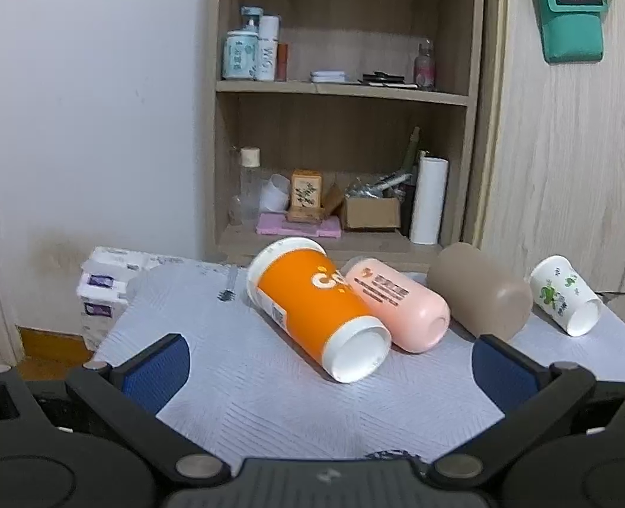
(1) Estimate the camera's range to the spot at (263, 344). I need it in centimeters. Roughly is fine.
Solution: Roughly 41cm
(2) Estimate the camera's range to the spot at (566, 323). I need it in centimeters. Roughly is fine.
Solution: Roughly 42cm
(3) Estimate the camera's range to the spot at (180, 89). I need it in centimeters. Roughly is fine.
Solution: Roughly 106cm
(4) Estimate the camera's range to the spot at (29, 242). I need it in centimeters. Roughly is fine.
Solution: Roughly 122cm
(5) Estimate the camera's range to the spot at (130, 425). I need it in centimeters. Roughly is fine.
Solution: Roughly 7cm
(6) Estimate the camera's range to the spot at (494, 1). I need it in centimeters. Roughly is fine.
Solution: Roughly 64cm
